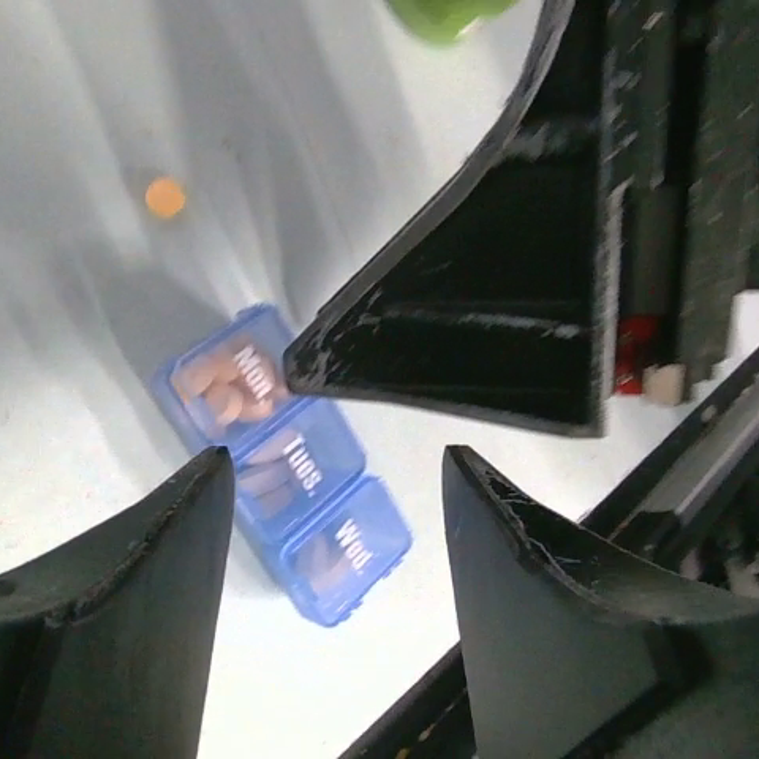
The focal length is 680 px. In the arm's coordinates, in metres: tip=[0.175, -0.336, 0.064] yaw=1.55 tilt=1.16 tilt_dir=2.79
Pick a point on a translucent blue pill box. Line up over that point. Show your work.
Translucent blue pill box: pixel (321, 525)
Where the gripper would land: (253, 473)
Gap right in the image: about 0.021 m
Gap up in the image: about -0.014 m
Image right, in the arm's axes = (cos(yaw), sin(yaw)) = (cos(1.55), sin(1.55)) = (0.021, 1.000)
Image up, in the arm's axes = (-sin(yaw), cos(yaw)) = (-1.000, 0.021)
Move = gap right * image right + gap up * image up = 0.021 * (0.021, 1.000) + (-0.014) * (-1.000, 0.021) = (0.014, 0.021) m
Target = tip + move = (0.175, -0.336) + (0.014, 0.021) = (0.189, -0.315) m
Distance to move = sqrt(0.014^2 + 0.021^2) = 0.025 m
Already lined up (within 0.02 m)? 0.025 >= 0.02, so no
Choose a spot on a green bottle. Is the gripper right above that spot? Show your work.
Green bottle: pixel (443, 32)
Where the gripper would land: (253, 473)
Gap right in the image: about 0.081 m
Gap up in the image: about 0.170 m
Image right, in the arm's axes = (cos(yaw), sin(yaw)) = (cos(1.55), sin(1.55)) = (0.021, 1.000)
Image up, in the arm's axes = (-sin(yaw), cos(yaw)) = (-1.000, 0.021)
Move = gap right * image right + gap up * image up = 0.081 * (0.021, 1.000) + 0.170 * (-1.000, 0.021) = (-0.168, 0.085) m
Target = tip + move = (0.175, -0.336) + (-0.168, 0.085) = (0.007, -0.251) m
Distance to move = sqrt((-0.168)^2 + 0.085^2) = 0.188 m
Lined up (within 0.02 m)? 0.188 >= 0.02, so no
